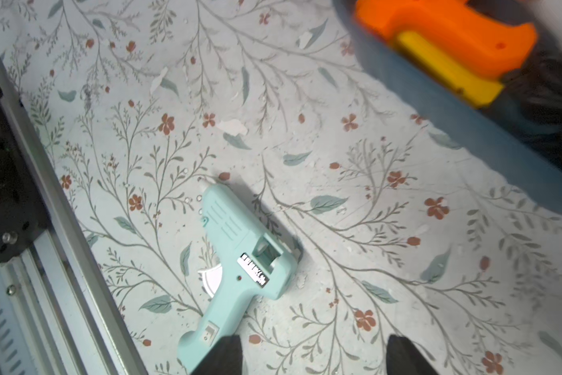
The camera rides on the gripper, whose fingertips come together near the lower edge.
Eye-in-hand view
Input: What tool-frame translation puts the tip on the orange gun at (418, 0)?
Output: Right by 0.067 meters, up by 0.119 meters, forward by 0.147 meters
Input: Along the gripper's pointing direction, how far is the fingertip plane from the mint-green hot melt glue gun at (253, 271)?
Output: Approx. 0.097 meters
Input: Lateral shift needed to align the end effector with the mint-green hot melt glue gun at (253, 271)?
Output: Left by 0.046 meters
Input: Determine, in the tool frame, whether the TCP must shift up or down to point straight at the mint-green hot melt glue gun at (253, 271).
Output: Down
